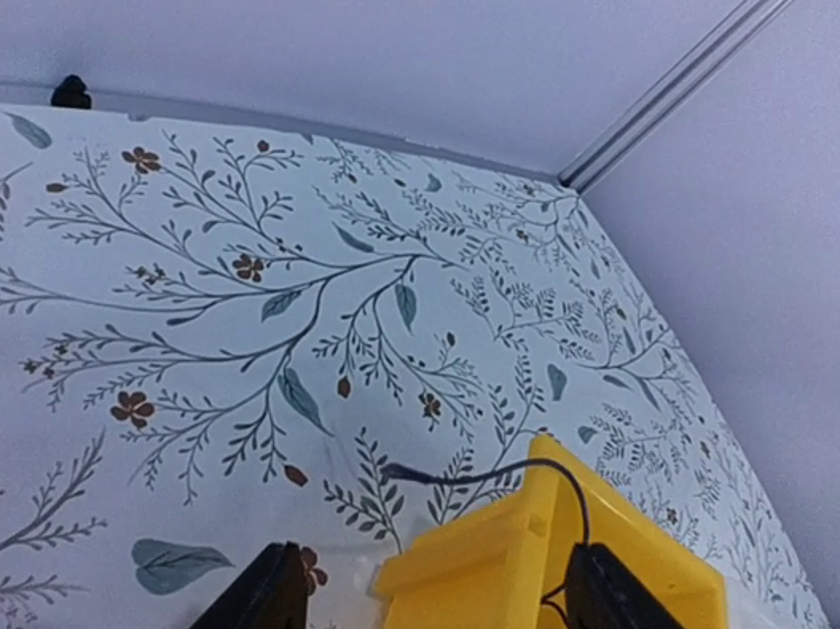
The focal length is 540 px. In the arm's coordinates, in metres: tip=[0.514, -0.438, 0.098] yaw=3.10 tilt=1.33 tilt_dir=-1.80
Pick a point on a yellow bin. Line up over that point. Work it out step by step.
Yellow bin: at (466, 620)
Going straight down, the gripper lands at: (254, 627)
Error right in the image: about 0.038 m
Error up in the image: about 0.002 m
Image right, in the arm's axes = (cos(yaw), sin(yaw)) = (cos(3.10), sin(3.10)) = (-0.999, 0.042)
Image up, in the arm's axes = (-sin(yaw), cos(yaw)) = (-0.042, -0.999)
Move = error right * image right + error up * image up = 0.038 * (-0.999, 0.042) + 0.002 * (-0.042, -0.999) = (-0.038, 0.000) m
Goal = tip + move = (0.514, -0.438) + (-0.038, 0.000) = (0.476, -0.438) m
Length of the move = sqrt((-0.038)^2 + 0.000^2) = 0.038 m
Already lined up (within 0.02 m)? 0.038 >= 0.02, so no
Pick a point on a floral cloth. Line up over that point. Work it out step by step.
Floral cloth: at (196, 325)
Going straight down, the gripper lands at: (254, 627)
Error right in the image: about -0.047 m
Error up in the image: about 0.103 m
Image right, in the arm's axes = (cos(yaw), sin(yaw)) = (cos(3.10), sin(3.10)) = (-0.999, 0.042)
Image up, in the arm's axes = (-sin(yaw), cos(yaw)) = (-0.042, -0.999)
Move = error right * image right + error up * image up = -0.047 * (-0.999, 0.042) + 0.103 * (-0.042, -0.999) = (0.043, -0.105) m
Goal = tip + move = (0.514, -0.438) + (0.043, -0.105) = (0.557, -0.543) m
Length of the move = sqrt(0.043^2 + (-0.105)^2) = 0.113 m
Already lined up (within 0.02 m)? 0.113 >= 0.02, so no
